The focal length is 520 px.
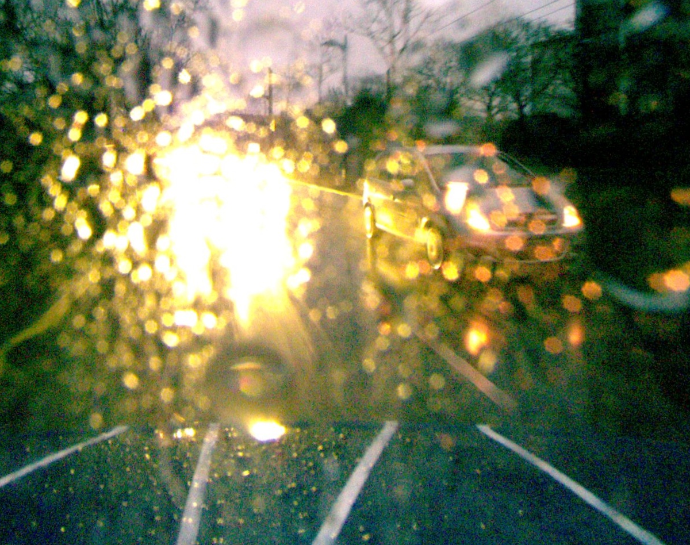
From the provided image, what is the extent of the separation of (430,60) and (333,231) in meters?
30.6

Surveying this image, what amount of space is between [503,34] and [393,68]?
1401 centimetres

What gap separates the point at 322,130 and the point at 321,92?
1.96 m

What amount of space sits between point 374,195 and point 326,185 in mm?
13738

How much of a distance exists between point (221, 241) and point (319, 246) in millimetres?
6024

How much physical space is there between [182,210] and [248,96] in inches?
1692

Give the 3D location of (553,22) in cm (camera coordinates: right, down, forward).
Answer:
(1650, -1997, 4390)

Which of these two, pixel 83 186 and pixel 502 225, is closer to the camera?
pixel 502 225

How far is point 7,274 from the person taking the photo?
19.1 ft

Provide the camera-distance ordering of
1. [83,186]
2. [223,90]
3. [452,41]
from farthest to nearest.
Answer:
[452,41] → [223,90] → [83,186]

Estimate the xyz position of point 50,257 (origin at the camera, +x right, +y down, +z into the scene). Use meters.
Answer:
(-4.32, -0.12, 7.18)

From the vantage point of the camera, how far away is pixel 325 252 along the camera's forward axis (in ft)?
29.3

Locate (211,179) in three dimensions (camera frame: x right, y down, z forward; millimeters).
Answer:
(-3716, -2539, 14357)

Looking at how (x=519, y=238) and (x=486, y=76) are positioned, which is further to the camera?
(x=486, y=76)

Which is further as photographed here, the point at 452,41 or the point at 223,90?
the point at 452,41

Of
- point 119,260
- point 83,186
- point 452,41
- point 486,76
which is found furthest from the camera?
point 452,41

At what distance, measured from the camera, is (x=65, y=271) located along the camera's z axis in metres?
6.57

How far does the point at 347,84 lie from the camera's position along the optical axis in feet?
70.4

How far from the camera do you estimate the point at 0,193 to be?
928 cm

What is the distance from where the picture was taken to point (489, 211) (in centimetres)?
738

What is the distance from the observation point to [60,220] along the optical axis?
9865 mm

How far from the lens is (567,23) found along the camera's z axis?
43.6m

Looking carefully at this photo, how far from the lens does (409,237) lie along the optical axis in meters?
7.82
